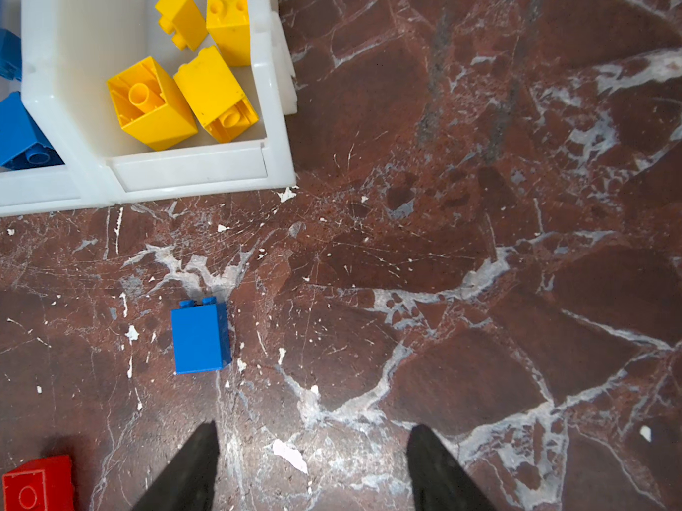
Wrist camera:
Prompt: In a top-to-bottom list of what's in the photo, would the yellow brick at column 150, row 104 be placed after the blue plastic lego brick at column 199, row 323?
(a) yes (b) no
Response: b

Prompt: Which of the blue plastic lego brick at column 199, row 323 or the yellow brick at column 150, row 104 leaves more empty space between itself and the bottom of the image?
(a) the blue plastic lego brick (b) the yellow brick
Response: b

